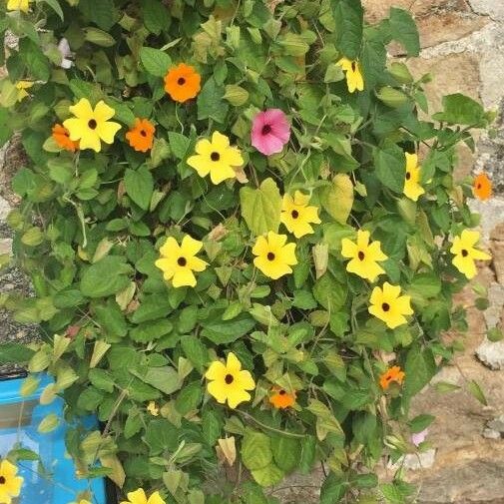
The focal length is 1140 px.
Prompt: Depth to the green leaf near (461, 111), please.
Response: 105 centimeters

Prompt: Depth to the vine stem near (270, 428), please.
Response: 101 centimeters

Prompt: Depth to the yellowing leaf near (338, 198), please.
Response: 99 centimeters

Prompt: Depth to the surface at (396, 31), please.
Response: 99 centimeters

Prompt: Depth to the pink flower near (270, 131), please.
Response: 96 centimeters

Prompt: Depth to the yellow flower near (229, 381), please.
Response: 98 centimeters

